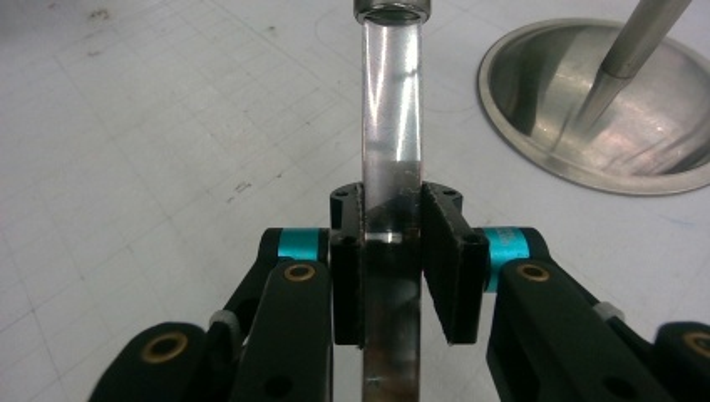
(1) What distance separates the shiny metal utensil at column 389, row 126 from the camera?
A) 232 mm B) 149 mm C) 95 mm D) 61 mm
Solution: C
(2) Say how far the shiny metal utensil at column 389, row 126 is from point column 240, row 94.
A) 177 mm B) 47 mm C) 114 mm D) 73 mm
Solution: A
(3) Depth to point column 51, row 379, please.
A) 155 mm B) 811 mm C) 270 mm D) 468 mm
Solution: A
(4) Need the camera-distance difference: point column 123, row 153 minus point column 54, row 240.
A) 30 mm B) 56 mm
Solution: A
